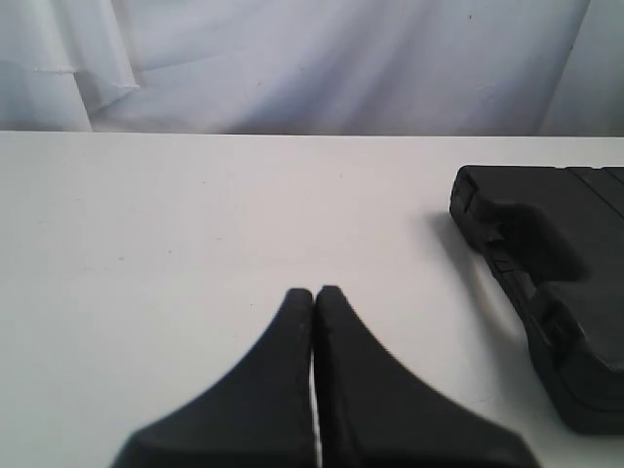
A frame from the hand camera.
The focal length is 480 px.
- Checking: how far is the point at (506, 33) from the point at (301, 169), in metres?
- 0.458 m
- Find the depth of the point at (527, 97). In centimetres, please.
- 85.6 cm
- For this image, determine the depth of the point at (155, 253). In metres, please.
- 0.448 m
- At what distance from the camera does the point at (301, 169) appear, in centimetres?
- 60.3 cm
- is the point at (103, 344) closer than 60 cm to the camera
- yes
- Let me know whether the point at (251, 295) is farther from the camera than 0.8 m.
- no
